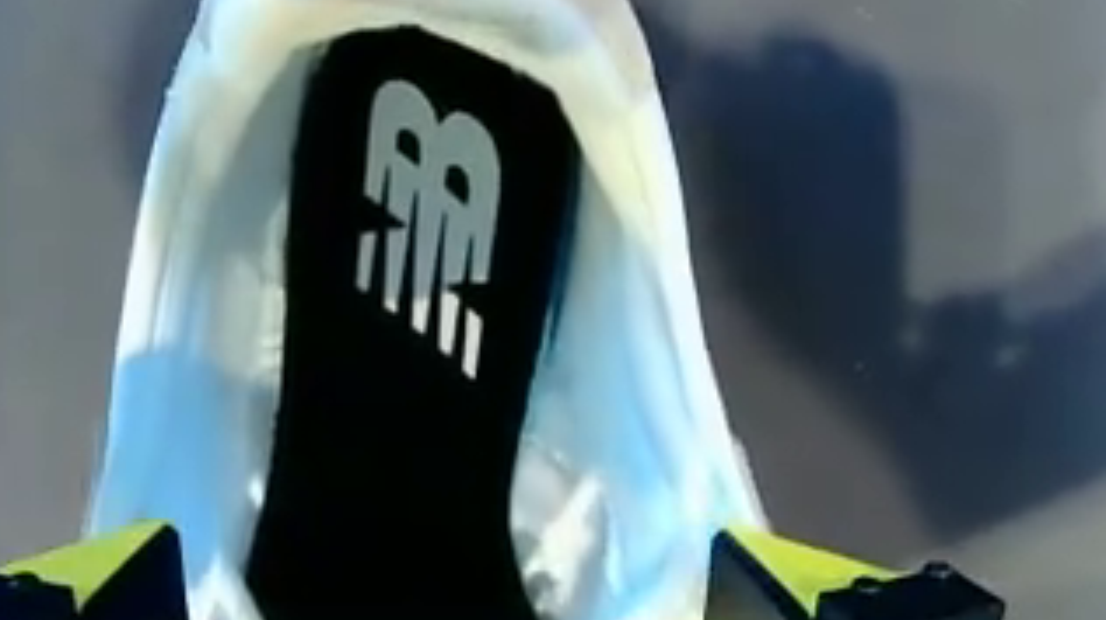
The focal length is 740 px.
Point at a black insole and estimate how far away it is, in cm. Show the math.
Pixel: (404, 345)
Endpoints: (284, 344), (538, 363)
Apparent span = √((538 - 284)² + (363 - 344)²) = 255 px
Real span ≈ 5.4 cm
Depth = focal length × real span / apparent span = 740 × 5.4 / 255 = 15.7 cm
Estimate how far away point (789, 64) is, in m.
0.184
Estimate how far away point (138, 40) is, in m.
0.186
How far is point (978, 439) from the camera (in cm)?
20.2
